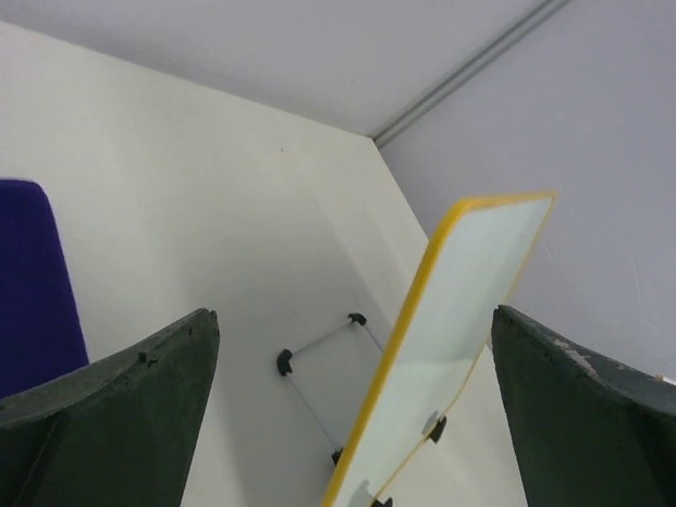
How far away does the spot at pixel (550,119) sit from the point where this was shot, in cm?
Its depth is about 81.7 centimeters.
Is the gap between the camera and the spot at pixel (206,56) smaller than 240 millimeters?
No.
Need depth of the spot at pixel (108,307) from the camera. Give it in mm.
Roughly 340 millimeters.
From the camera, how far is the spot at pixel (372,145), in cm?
About 92.4 centimeters from the camera.
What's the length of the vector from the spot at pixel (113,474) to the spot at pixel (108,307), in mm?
Looks like 281 millimeters.
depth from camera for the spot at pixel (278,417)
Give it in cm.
40.0 centimeters from the camera.
